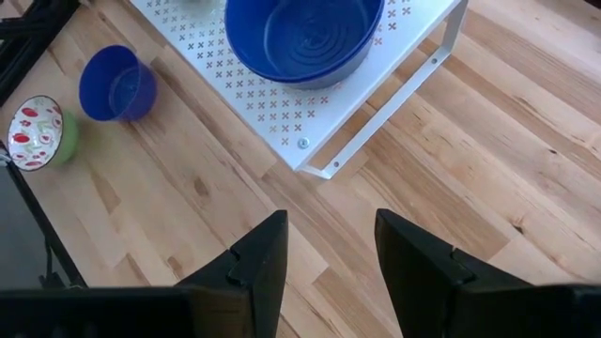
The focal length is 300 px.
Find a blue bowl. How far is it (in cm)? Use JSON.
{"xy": [299, 38], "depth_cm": 25.8}
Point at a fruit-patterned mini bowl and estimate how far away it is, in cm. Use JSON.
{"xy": [42, 130], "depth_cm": 51.8}
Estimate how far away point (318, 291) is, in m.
0.372
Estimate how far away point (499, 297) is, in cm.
4.7
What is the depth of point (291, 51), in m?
0.258
